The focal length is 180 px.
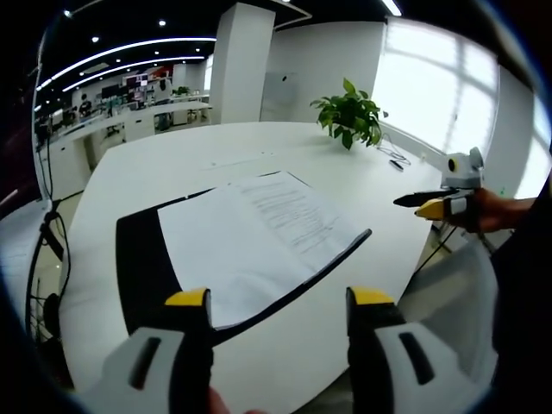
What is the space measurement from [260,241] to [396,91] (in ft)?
8.507

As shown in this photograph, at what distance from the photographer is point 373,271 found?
288mm

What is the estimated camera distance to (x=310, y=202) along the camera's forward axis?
0.423 meters

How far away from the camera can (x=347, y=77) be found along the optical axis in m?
2.032

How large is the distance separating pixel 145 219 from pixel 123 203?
112mm

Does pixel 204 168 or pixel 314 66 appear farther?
pixel 314 66

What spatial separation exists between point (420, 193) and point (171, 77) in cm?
802.9

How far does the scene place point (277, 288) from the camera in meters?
0.239

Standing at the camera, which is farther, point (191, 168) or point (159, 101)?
point (159, 101)

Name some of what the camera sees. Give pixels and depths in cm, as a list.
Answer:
- folder (142, 267): 22.4 cm

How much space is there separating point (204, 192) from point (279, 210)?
7.35 inches

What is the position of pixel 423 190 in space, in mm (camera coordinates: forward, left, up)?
(676, -714, 80)

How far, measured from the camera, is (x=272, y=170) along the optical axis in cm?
55.5

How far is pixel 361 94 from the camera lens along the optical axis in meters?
0.779

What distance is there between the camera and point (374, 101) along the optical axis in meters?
1.933

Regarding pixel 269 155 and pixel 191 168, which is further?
pixel 269 155

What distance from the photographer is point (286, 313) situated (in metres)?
0.217

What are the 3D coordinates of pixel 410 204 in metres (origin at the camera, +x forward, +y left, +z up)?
(0.278, -0.250, 0.003)
